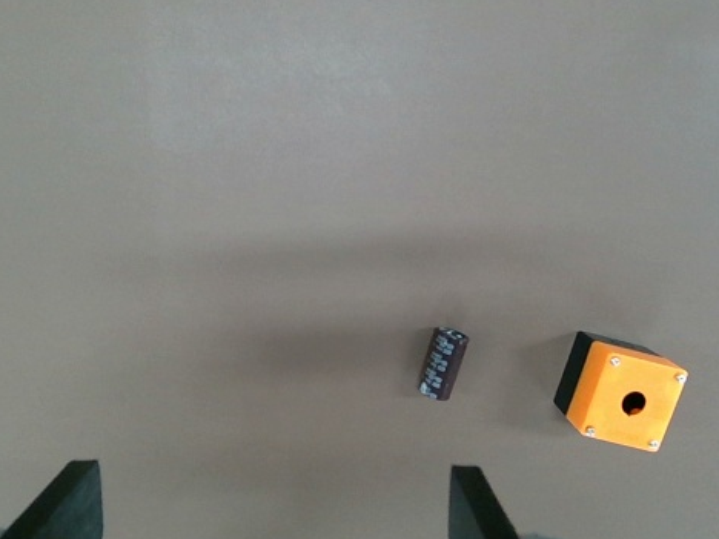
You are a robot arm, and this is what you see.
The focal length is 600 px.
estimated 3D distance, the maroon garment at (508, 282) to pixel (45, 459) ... Can't see any maroon garment.
depth reading for the orange box ... 51.6 centimeters.
estimated depth of pixel (656, 83) ... 52.5 centimeters.
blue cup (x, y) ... No blue cup visible.
pixel (329, 108) distance from lens ... 51.1 centimeters.
small black component (x, y) ... (443, 361)
